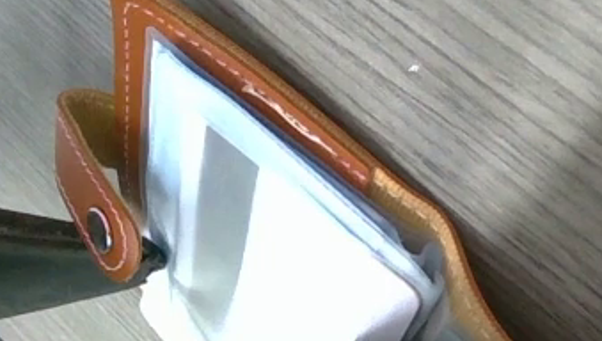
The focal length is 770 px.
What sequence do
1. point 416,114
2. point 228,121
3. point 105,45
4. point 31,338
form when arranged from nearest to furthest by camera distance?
1. point 416,114
2. point 228,121
3. point 105,45
4. point 31,338

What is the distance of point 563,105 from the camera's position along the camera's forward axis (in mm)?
98

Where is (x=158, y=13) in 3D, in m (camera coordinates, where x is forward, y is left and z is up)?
(0.142, 0.024, 0.027)

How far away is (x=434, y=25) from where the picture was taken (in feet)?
0.357

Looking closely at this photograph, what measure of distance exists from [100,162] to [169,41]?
39mm

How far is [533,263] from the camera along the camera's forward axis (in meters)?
0.113

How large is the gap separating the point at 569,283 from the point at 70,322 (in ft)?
0.707

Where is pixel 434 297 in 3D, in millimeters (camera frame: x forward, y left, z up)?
(126, -22, -21)

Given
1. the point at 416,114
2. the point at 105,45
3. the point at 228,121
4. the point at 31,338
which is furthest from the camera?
the point at 31,338

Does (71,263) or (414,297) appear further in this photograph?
(71,263)

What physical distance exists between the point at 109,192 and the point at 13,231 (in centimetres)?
2.8

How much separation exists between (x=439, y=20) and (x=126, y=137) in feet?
0.270

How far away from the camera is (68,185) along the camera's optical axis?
17.0cm

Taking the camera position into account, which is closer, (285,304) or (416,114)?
(416,114)

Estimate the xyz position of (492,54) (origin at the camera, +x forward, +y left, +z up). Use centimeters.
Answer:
(10.3, -2.6, 1.5)

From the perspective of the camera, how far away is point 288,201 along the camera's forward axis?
140 millimetres

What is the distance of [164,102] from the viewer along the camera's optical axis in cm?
15.2

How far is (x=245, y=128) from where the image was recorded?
0.456 feet

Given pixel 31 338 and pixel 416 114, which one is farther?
pixel 31 338

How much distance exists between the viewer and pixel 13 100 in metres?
0.226

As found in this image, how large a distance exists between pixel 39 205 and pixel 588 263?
0.189 meters

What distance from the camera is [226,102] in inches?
5.48
